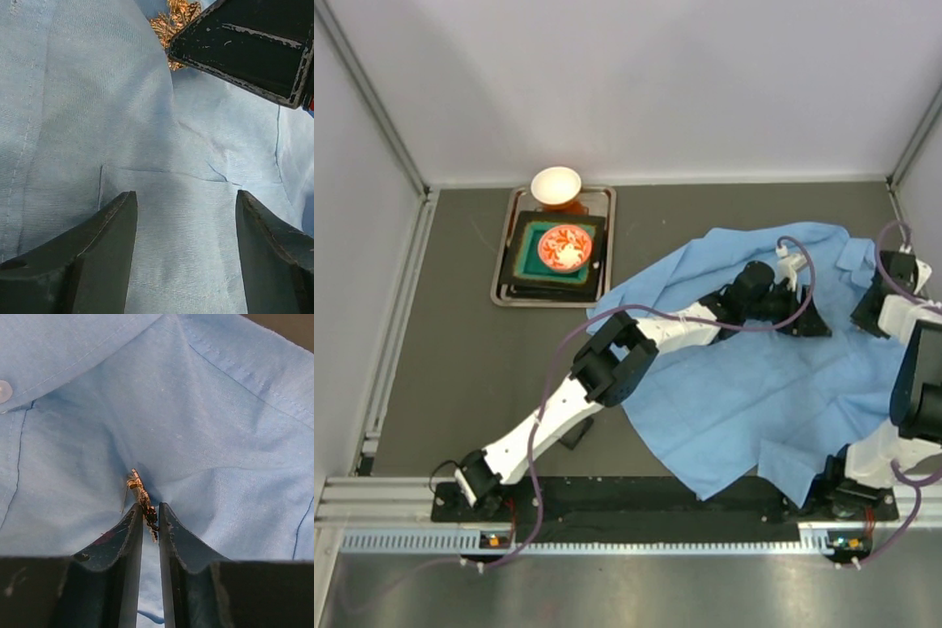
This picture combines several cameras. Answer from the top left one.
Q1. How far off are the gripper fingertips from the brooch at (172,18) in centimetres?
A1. 9.8 centimetres

